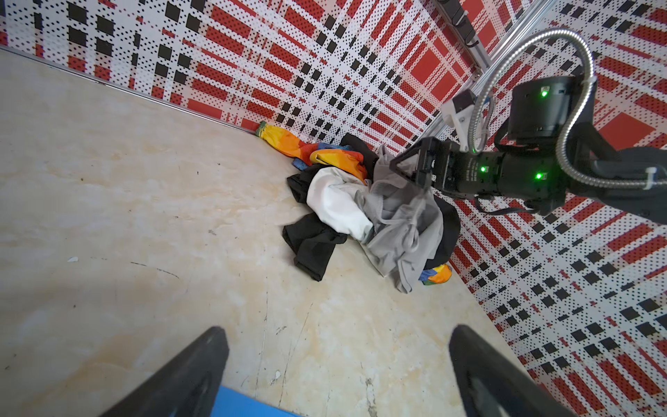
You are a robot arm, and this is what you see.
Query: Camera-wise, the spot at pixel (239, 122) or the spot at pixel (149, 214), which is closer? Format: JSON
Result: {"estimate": "spot at pixel (149, 214)"}
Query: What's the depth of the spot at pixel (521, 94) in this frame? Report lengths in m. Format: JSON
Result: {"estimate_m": 0.269}
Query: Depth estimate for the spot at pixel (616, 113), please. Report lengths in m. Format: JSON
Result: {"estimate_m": 0.549}
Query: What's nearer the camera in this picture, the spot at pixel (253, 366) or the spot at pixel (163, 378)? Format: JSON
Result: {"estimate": "spot at pixel (163, 378)"}
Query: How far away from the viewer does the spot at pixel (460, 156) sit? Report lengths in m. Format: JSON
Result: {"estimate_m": 0.327}
